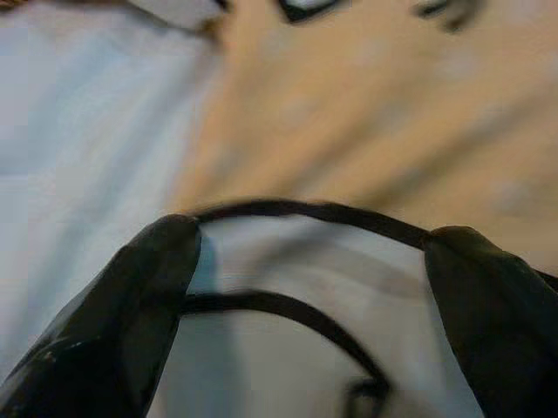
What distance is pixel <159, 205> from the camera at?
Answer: 0.116 meters, roughly.
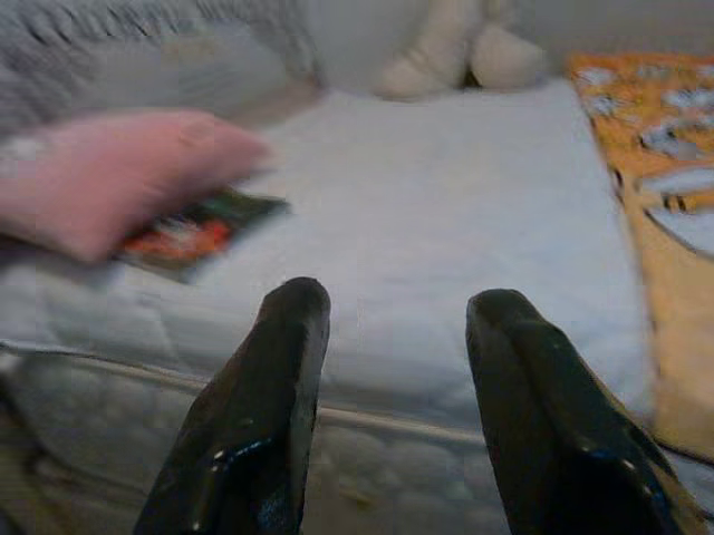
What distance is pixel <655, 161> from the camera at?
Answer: 0.621 meters, roughly.
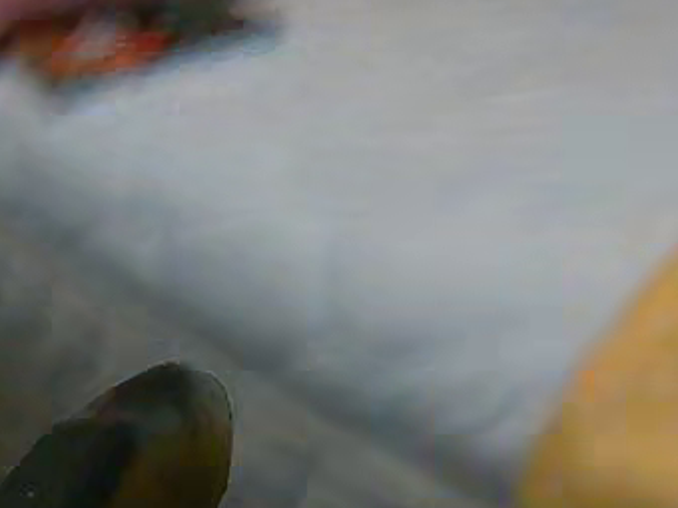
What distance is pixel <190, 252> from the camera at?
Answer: 0.478 meters, roughly.
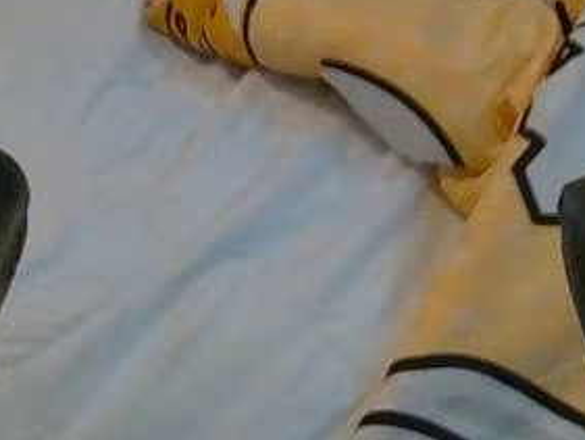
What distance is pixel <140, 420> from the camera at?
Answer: 0.331 meters, roughly.
